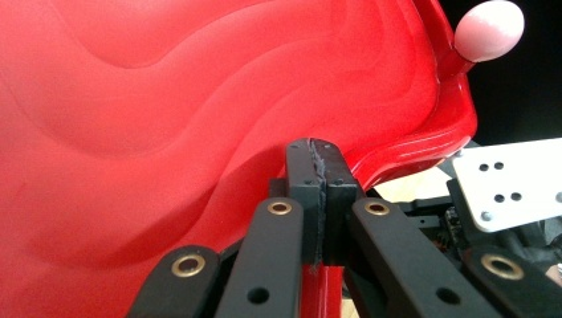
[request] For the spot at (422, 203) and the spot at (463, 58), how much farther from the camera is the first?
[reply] 35 millimeters.
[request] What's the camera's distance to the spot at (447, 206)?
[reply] 203 millimeters.
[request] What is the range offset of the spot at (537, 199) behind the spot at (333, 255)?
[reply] 51 millimeters.
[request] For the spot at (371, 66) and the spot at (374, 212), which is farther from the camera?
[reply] The spot at (371, 66).
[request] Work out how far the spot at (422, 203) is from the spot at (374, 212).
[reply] 163 millimeters.
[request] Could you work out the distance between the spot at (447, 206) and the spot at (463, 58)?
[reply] 100 millimeters.
